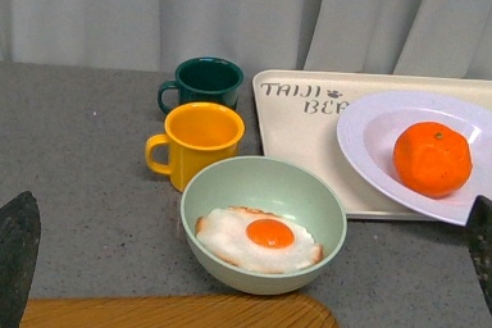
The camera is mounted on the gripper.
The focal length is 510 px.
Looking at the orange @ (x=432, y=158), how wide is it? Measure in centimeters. My estimate is 7.6 cm.
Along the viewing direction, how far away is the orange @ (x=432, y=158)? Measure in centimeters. 49.2 cm from the camera.
